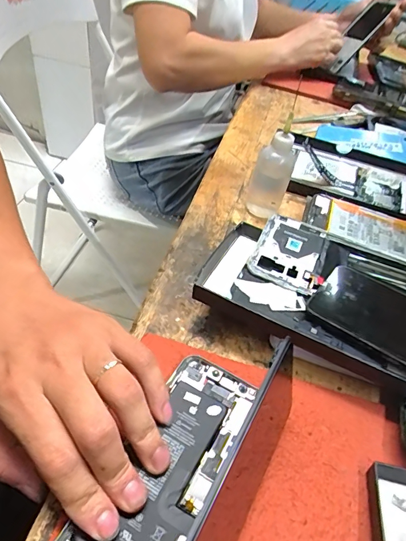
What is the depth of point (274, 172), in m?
0.393
